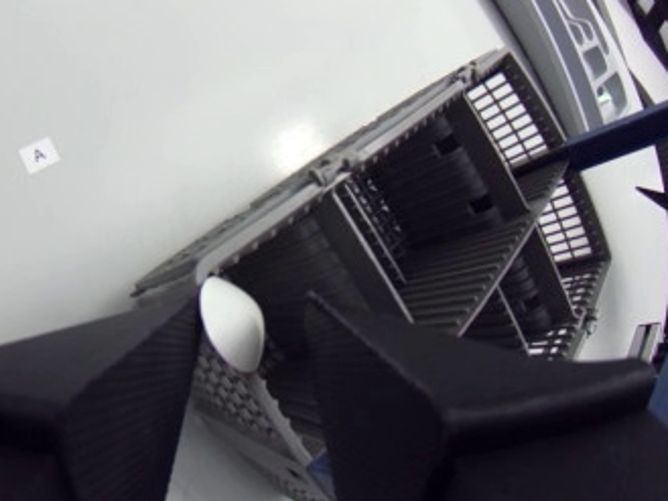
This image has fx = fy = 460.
Compared with pixel (382, 216), is pixel (45, 151) closer to the camera? Yes
Pixel (45, 151) from pixel (516, 17), distance in centimetres? Just the number. 51.0
In this picture, how far from the camera is pixel (329, 274) in centimetres? Just the number. 17.5
What is the distance between the camera and pixel (303, 108) in centimetres? Just the number. 28.9
Which of pixel (401, 126) and pixel (96, 220) is at the greater distance from the camera? pixel (96, 220)
Guess how far pixel (516, 17) is from the lens. Give it in centimetres. Just the number. 46.6
